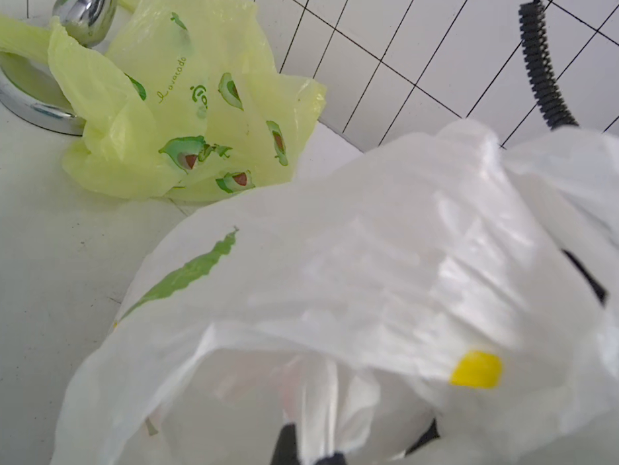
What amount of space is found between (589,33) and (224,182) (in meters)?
0.43

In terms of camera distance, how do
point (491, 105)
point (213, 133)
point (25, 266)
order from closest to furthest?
1. point (25, 266)
2. point (213, 133)
3. point (491, 105)

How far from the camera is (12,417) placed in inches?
10.62

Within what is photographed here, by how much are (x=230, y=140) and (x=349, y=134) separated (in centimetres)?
29.1

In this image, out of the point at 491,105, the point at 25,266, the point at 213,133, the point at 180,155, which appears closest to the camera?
the point at 25,266

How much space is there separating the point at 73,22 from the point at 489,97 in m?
0.48

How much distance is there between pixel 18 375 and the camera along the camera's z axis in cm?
28.4

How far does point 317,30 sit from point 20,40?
1.228ft

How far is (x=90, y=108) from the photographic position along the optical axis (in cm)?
32.5

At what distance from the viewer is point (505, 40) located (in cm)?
52.5

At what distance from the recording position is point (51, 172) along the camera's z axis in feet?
1.25

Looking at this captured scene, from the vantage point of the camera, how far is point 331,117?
677mm

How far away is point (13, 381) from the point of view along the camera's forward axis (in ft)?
0.92

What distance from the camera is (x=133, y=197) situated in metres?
0.37

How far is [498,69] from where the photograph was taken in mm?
543

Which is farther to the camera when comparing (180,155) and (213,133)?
(213,133)

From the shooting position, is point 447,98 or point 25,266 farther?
point 447,98

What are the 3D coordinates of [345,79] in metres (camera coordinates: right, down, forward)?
(0.053, -0.212, 0.637)

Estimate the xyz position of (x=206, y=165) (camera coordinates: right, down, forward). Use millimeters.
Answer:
(-92, -57, 395)

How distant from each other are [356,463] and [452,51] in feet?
1.84

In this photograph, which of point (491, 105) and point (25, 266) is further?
point (491, 105)

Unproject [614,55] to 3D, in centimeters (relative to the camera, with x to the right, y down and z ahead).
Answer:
(33.7, -18.5, 48.7)

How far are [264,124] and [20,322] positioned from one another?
0.25m
